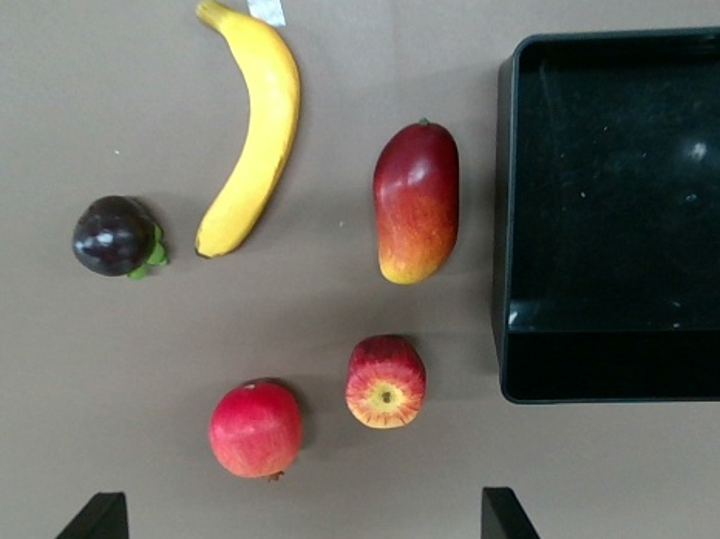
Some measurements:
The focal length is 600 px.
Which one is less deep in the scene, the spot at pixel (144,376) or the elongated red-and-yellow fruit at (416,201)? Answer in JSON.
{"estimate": "elongated red-and-yellow fruit at (416,201)"}
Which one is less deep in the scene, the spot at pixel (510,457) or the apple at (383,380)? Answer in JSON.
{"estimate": "apple at (383,380)"}
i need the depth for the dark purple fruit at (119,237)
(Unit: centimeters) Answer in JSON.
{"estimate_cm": 44.4}
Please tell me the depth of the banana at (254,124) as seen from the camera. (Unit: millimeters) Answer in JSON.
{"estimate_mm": 429}
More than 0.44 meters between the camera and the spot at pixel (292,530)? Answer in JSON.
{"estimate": true}
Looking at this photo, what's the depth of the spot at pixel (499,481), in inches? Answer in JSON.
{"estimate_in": 21.8}
